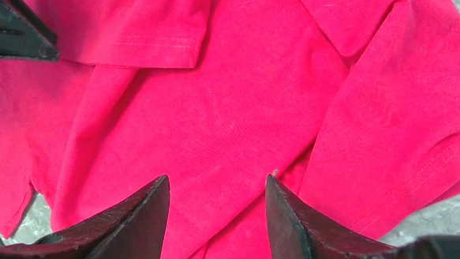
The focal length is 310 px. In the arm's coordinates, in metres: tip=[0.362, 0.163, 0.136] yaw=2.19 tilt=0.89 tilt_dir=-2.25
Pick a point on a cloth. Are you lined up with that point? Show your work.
Cloth: pixel (216, 73)
Where the gripper would land if lowered straight down: (263, 164)
Gap right in the picture ≈ -0.044 m
Gap up in the picture ≈ 0.077 m
Picture right, in the arm's axes = (cos(yaw), sin(yaw)) = (cos(2.19), sin(2.19)) = (-0.580, 0.814)
Picture up, in the arm's axes = (-sin(yaw), cos(yaw)) = (-0.814, -0.580)
Move = gap right × picture right + gap up × picture up = -0.044 × (-0.580, 0.814) + 0.077 × (-0.814, -0.580) = (-0.037, -0.080) m
New position = tip + move = (0.362, 0.163) + (-0.037, -0.080) = (0.325, 0.083) m
Distance to move = √((-0.037)² + (-0.080)²) = 0.088 m
Lined up (within 0.02 m)? 0.088 ≥ 0.02, so no
